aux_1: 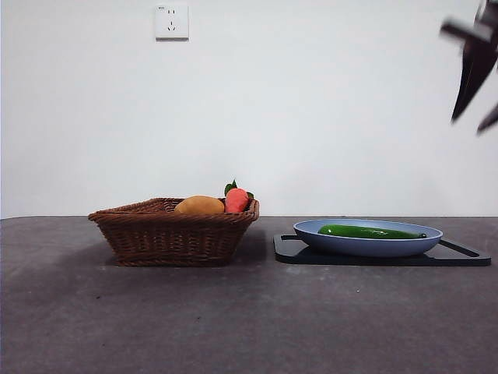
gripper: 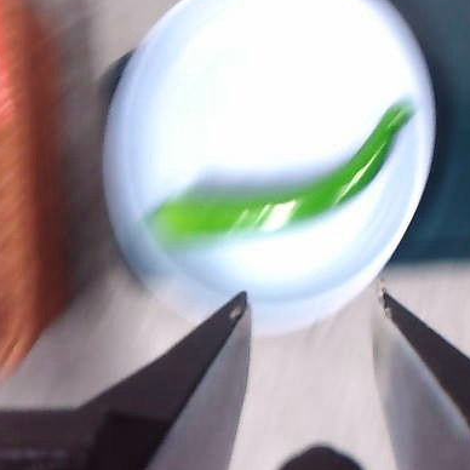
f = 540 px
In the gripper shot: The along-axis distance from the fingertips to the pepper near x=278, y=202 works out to 6.5 in.
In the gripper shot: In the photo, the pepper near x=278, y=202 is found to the left of the gripper.
